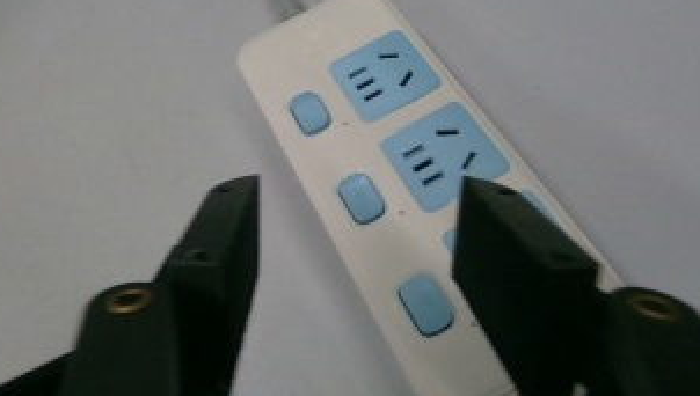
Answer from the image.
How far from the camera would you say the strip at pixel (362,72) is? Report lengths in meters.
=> 0.198
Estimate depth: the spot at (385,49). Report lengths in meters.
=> 0.201
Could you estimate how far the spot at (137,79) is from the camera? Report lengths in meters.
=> 0.249
